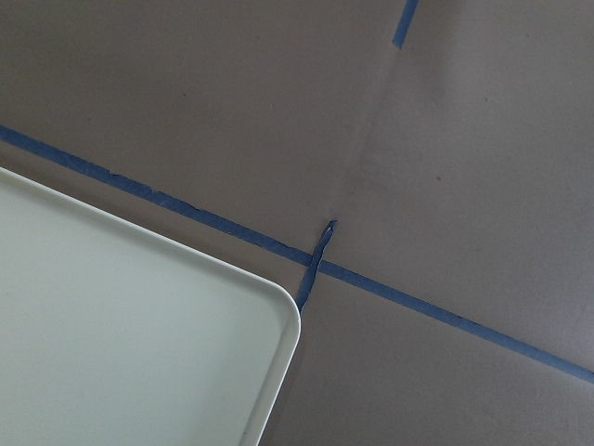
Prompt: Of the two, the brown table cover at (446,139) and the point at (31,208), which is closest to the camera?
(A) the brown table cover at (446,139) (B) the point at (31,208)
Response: B

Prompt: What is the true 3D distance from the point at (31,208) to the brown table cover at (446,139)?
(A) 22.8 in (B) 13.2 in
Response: B

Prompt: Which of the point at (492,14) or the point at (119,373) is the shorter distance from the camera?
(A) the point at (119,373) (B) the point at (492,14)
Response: A

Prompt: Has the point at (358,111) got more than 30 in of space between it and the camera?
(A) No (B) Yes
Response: A

